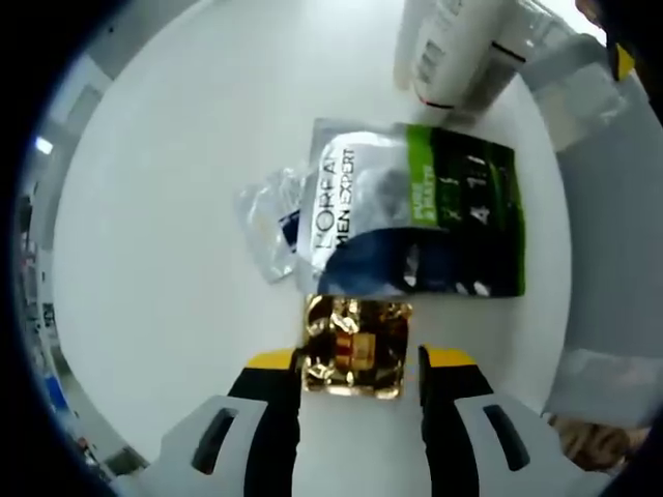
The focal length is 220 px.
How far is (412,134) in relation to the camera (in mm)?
131

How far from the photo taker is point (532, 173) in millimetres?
132

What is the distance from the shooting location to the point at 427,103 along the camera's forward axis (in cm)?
10.2

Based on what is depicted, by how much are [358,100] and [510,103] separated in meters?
0.160

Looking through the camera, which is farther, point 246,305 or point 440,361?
point 246,305

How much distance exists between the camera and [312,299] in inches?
4.88

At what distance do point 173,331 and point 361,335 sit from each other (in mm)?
147

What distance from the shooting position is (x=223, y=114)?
0.452 ft

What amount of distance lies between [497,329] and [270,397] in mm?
143

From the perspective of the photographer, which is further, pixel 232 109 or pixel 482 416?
pixel 232 109

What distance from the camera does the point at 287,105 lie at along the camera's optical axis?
0.137m

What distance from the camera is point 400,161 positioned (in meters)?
0.129

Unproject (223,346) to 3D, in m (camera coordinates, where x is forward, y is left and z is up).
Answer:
(0.123, 0.088, -0.063)

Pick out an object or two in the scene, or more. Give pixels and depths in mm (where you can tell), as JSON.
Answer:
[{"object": "white table", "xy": [166, 207], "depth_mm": 132}, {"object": "gold foil sachet", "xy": [355, 347], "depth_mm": 120}, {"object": "small clear crinkly packet", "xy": [271, 220]}]

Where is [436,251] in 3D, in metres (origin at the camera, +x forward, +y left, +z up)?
(0.123, -0.050, 0.002)

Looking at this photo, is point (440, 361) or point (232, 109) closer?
point (440, 361)

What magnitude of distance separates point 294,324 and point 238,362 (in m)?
0.053

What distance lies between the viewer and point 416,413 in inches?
4.64
